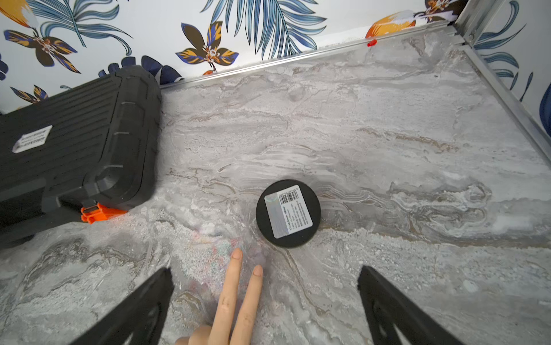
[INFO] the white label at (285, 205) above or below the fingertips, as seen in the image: above
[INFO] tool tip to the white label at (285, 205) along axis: 14cm
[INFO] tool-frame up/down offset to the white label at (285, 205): 6cm down
